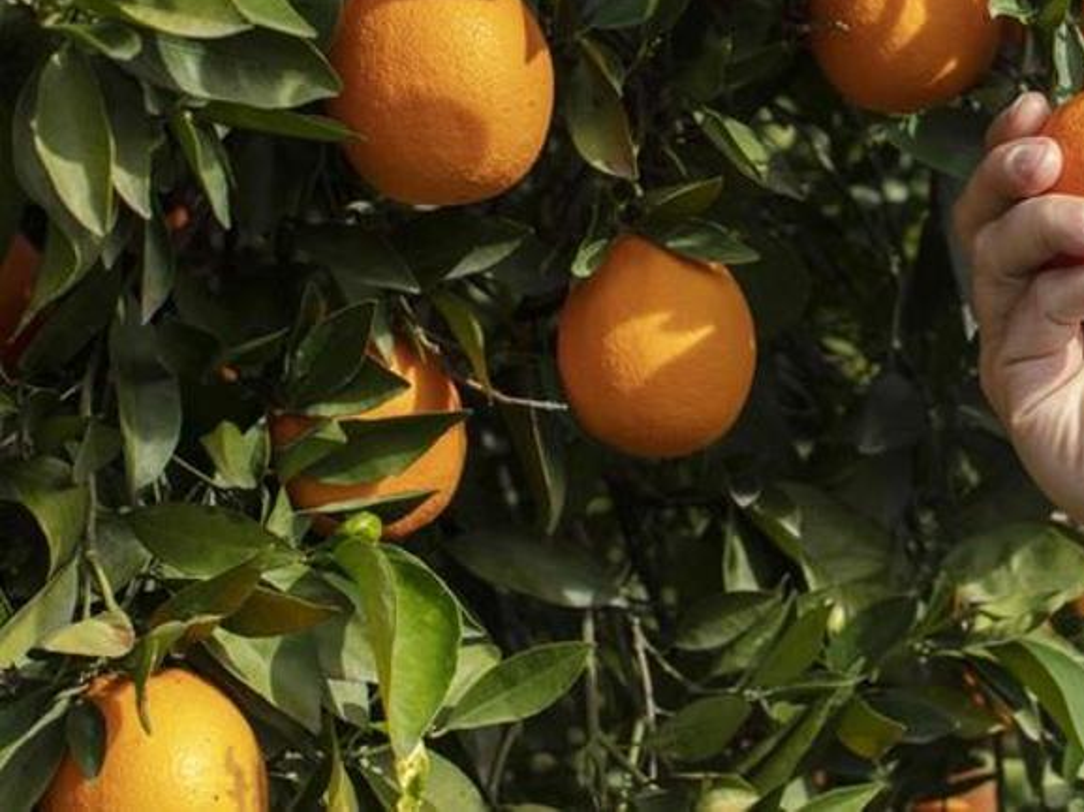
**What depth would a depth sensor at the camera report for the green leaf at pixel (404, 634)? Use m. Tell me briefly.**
Maybe 1.60 metres.

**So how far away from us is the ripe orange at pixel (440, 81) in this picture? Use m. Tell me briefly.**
Somewhere near 1.58 metres.

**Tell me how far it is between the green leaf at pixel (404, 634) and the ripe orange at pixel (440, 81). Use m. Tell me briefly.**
Just about 0.19 metres.

